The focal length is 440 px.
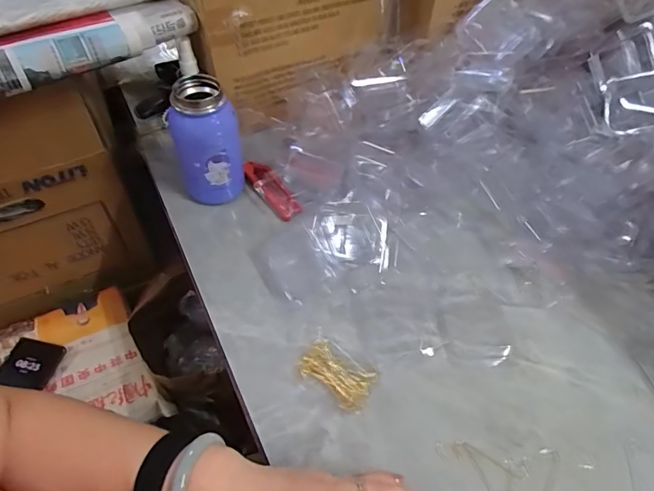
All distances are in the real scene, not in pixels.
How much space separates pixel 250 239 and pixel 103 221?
0.352m

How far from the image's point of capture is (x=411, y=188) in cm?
54.7

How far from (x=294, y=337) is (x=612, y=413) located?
12.16 inches

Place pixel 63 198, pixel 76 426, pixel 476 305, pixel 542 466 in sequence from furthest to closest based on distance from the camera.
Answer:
pixel 63 198, pixel 476 305, pixel 542 466, pixel 76 426

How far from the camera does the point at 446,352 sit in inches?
17.27

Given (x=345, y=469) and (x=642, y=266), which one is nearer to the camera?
(x=345, y=469)

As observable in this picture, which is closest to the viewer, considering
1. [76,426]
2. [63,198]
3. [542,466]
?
[76,426]

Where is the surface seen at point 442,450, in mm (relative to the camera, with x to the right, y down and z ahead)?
(101, 178, 379)

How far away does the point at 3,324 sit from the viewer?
76.2 cm

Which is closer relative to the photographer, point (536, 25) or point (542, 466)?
point (542, 466)

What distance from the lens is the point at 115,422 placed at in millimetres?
343

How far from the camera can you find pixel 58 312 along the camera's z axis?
76.2 centimetres

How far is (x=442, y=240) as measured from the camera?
1.757ft

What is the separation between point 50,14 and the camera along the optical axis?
471 millimetres

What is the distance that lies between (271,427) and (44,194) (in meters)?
0.497

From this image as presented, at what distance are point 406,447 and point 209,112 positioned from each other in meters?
0.378

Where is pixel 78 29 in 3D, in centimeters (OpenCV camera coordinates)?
(-26.9, -23.4, 47.2)

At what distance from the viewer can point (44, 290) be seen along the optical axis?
29.83 inches

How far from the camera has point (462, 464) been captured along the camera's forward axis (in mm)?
373

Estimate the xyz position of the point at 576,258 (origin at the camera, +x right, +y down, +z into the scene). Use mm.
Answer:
(293, 15, 512)

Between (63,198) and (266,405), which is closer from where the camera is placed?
(266,405)

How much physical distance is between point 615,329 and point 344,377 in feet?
0.975

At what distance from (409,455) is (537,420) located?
0.128 m
